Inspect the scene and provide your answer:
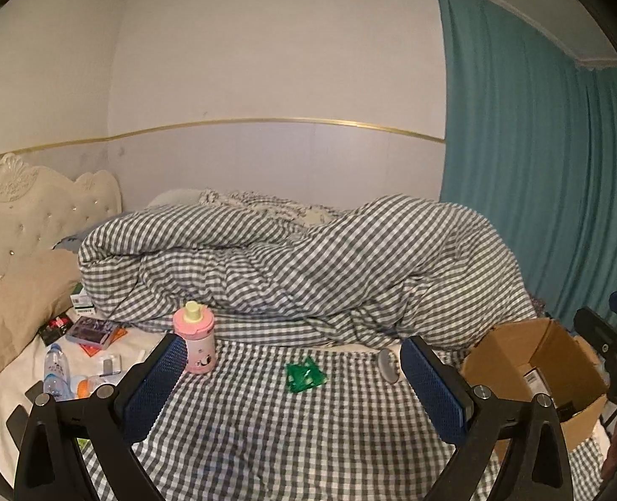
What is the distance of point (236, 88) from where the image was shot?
114.7cm

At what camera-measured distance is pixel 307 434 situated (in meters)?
0.360

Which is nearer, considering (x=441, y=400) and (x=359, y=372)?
(x=441, y=400)

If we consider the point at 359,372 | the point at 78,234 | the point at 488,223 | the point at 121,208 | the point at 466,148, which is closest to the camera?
the point at 359,372

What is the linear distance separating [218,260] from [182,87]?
3.943 feet

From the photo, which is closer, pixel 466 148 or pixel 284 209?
pixel 284 209

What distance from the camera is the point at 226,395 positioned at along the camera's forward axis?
42.4 centimetres

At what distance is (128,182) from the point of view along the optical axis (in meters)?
1.323

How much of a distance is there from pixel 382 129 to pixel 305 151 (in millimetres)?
419

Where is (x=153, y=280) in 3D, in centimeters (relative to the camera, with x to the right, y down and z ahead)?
(-38.3, 7.1, 56.1)

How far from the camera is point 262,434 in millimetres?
351

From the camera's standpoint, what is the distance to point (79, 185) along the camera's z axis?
986mm

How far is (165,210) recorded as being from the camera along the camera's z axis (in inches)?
22.88

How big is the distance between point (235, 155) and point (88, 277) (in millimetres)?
1015

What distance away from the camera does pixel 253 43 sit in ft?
3.435

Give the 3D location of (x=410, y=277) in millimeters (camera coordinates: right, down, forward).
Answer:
(232, 59, 557)

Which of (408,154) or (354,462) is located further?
(408,154)

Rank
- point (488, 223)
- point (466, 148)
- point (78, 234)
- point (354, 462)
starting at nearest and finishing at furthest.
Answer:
1. point (354, 462)
2. point (488, 223)
3. point (78, 234)
4. point (466, 148)

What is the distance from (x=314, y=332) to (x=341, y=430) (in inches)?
9.48

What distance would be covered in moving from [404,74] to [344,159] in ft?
1.988

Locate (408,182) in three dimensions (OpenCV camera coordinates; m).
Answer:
(0.538, -0.364, 1.294)

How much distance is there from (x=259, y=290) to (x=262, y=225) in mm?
222

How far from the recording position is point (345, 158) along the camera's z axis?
4.153ft
